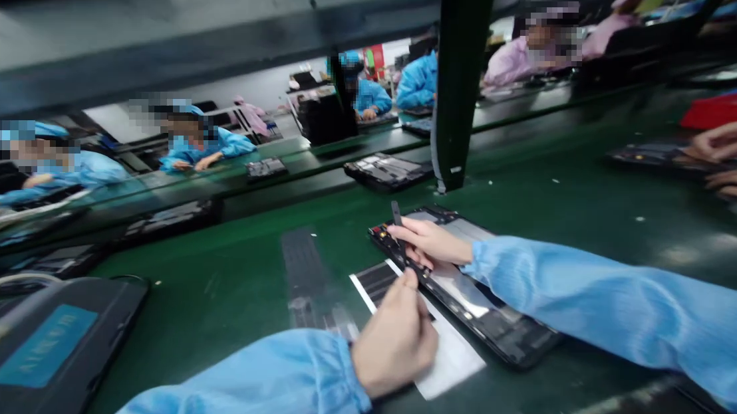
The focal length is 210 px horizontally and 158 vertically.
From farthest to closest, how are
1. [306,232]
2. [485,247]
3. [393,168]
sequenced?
[393,168], [306,232], [485,247]

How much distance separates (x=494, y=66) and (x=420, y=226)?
2108mm

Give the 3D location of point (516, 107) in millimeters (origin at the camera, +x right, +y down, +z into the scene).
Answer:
(1203, -1090, 1789)

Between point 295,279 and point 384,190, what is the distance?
320mm

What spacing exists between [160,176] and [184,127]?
0.767 meters

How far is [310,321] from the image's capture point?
0.278 meters

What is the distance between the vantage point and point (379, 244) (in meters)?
0.351

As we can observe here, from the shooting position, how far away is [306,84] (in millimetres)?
2831

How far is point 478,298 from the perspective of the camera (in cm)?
26.5

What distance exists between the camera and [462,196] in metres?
0.472

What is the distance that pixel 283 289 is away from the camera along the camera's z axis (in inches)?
12.63

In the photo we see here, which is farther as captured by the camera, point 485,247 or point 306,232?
point 306,232

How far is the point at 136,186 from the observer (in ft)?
3.952

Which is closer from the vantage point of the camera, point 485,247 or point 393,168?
point 485,247

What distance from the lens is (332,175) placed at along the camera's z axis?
2.243 feet

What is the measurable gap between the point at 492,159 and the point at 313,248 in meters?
0.582

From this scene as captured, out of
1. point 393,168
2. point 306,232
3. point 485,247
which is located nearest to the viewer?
point 485,247

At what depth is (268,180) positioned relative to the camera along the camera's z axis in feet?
2.304

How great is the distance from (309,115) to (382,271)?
923 mm

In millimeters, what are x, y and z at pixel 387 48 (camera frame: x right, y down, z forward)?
(429, -4607, 4281)

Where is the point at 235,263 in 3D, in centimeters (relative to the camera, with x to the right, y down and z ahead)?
(-25.2, 14.3, 37.6)

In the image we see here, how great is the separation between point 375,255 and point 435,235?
11.7cm
